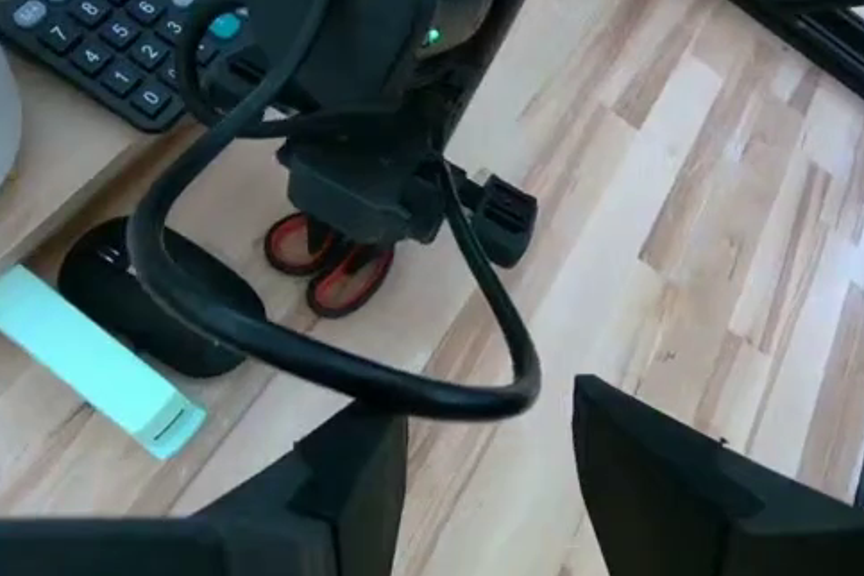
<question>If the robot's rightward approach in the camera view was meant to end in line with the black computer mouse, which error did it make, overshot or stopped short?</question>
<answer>overshot</answer>
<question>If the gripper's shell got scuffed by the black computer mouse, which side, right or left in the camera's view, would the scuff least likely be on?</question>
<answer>right</answer>
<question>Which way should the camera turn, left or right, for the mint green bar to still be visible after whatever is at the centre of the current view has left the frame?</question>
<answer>left</answer>
